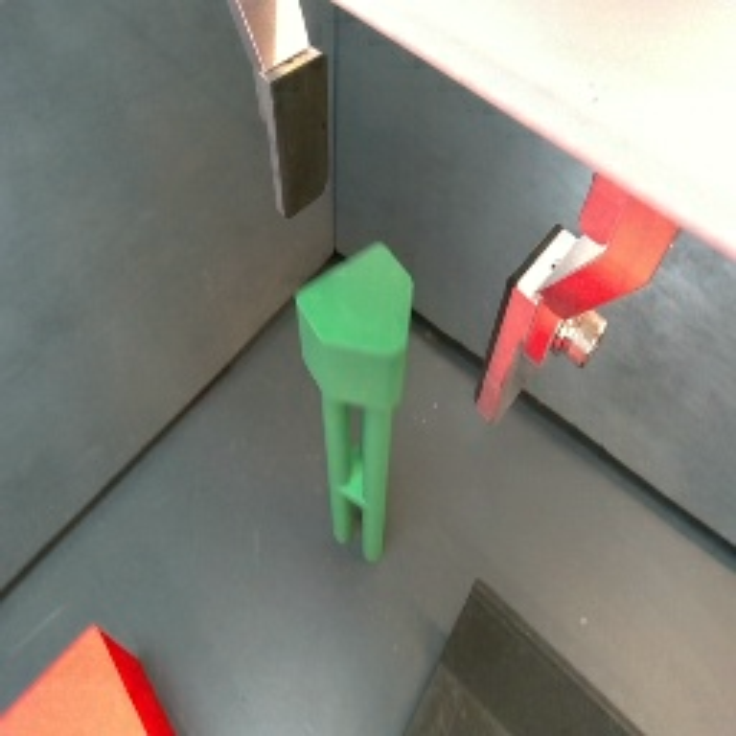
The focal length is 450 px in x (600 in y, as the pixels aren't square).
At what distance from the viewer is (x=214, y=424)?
315 millimetres

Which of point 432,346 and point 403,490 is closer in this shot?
point 403,490

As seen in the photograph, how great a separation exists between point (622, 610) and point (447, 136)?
26.5cm

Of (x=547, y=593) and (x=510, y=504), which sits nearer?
(x=547, y=593)

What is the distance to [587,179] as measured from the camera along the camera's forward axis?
0.980 ft

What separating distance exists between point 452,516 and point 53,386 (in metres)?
0.25

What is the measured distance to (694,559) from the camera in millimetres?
269

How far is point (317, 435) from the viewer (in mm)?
311

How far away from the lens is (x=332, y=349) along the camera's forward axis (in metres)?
0.15

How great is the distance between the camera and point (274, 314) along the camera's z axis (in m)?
0.36

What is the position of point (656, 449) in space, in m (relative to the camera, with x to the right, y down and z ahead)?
(0.186, 0.037, 0.279)

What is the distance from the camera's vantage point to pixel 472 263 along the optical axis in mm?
333

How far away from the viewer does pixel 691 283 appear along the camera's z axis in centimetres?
27.1

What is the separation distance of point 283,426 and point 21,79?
0.720 feet

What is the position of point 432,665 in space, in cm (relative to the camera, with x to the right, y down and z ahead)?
(4.0, 12.0, 24.2)

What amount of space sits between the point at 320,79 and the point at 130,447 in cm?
23.7

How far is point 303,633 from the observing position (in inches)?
9.84

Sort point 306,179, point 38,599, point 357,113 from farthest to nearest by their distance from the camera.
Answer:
point 357,113
point 38,599
point 306,179

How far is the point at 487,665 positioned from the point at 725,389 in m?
0.19

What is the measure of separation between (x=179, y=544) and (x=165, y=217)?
163 mm

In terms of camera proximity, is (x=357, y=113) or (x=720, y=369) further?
(x=357, y=113)

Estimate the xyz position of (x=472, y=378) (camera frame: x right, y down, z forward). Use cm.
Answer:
(8.4, 0.4, 33.4)

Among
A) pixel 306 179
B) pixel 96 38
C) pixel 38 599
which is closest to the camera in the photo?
pixel 306 179
